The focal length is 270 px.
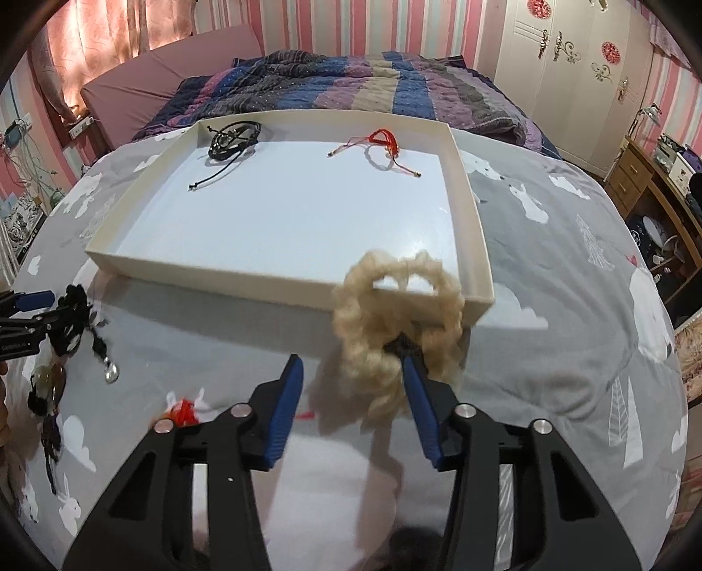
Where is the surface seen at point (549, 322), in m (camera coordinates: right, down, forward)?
(0.147, 0.025, 0.161)

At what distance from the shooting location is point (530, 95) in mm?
1396

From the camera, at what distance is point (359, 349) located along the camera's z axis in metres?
0.121

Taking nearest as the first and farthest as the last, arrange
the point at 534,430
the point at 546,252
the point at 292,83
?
the point at 534,430 < the point at 546,252 < the point at 292,83

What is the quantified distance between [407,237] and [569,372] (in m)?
0.161

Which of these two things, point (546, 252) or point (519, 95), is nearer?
point (546, 252)

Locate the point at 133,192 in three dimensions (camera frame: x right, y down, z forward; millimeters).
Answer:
(-230, -101, 203)

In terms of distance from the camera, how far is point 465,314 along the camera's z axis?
0.478 ft

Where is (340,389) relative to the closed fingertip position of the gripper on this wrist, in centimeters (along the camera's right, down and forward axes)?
(-0.7, 1.8, 1.1)

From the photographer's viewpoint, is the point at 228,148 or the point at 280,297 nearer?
the point at 280,297

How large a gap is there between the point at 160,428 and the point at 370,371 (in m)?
0.093

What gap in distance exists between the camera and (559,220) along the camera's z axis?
0.219m

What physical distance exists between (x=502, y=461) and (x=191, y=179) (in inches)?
13.48

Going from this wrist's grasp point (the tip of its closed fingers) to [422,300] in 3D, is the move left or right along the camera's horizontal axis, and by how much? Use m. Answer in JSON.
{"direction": "right", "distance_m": 0.035}

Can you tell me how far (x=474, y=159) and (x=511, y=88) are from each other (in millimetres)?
2156

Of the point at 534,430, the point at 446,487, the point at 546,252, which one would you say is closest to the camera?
the point at 534,430

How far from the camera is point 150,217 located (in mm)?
217

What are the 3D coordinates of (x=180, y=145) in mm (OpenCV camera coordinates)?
(-217, -182, 257)

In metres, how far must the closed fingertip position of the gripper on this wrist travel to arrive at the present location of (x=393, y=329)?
0.031

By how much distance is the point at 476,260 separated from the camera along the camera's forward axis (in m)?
0.162

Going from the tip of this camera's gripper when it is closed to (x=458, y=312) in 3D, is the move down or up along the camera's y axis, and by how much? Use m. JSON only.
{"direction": "up", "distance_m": 0.025}

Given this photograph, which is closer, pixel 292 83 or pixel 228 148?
pixel 228 148

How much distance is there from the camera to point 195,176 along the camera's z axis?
250 millimetres

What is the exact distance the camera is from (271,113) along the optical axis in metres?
0.269

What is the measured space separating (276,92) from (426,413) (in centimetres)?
140.6

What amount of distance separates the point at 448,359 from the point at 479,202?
161 millimetres

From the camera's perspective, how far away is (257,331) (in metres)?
0.157
